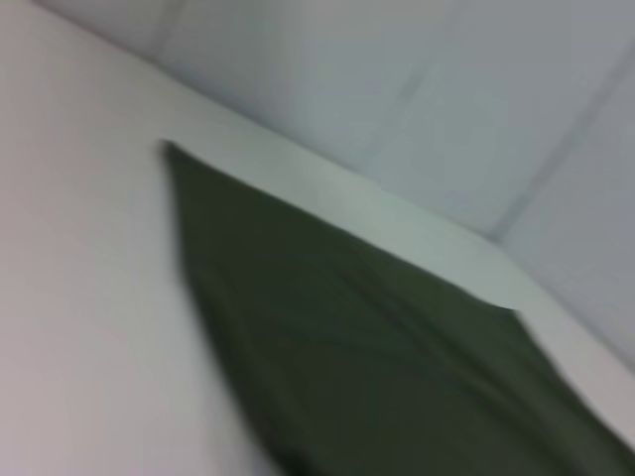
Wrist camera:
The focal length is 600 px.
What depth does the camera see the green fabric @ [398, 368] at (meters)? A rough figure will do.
0.49 meters

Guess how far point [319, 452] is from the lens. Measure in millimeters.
330 millimeters

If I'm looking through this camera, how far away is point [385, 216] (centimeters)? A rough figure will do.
91 centimeters

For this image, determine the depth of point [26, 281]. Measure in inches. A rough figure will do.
13 inches

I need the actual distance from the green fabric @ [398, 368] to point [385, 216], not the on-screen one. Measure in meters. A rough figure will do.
0.45 meters

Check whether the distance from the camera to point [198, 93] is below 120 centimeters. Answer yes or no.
yes

